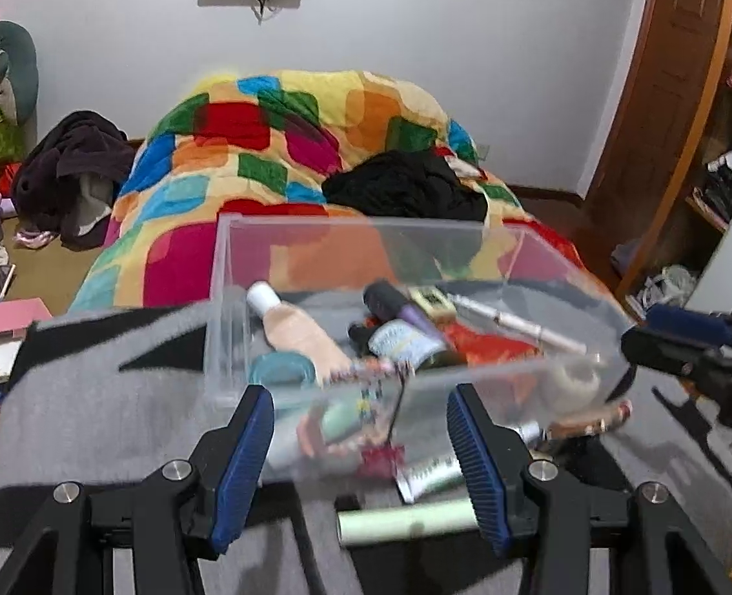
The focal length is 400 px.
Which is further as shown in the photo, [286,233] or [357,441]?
[286,233]

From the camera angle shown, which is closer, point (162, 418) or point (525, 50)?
point (162, 418)

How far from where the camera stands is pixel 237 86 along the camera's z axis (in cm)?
76.2

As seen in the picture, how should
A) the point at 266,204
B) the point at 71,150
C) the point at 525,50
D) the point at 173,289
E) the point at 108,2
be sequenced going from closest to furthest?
1. the point at 173,289
2. the point at 266,204
3. the point at 71,150
4. the point at 108,2
5. the point at 525,50

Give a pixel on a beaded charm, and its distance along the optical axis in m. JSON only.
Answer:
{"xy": [370, 374], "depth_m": 0.158}

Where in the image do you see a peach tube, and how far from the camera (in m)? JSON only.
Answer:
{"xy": [299, 329], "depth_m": 0.262}

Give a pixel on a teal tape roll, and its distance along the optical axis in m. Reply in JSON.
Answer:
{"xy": [283, 371], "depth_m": 0.219}

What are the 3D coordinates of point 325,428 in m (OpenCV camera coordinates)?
(-0.017, 0.056, 0.164)

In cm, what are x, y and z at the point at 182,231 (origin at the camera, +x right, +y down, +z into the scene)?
(-23.0, -8.2, 45.5)

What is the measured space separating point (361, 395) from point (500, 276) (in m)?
0.244

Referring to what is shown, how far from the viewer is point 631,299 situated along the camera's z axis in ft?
4.538

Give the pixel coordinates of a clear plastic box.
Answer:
(228, 290)

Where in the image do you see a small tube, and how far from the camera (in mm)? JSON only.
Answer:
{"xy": [431, 474], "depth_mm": 187}

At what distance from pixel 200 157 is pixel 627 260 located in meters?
1.836

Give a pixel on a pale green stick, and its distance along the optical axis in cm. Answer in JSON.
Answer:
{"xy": [405, 519], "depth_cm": 15.9}

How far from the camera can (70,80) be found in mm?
1133

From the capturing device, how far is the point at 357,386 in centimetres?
15.1

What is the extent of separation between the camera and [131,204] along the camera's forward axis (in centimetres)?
62.8

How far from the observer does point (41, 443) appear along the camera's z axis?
15.7 cm

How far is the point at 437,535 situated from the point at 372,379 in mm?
92

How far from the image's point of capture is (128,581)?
11.8cm

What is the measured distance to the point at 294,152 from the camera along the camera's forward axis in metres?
0.753

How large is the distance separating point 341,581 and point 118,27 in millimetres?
1819
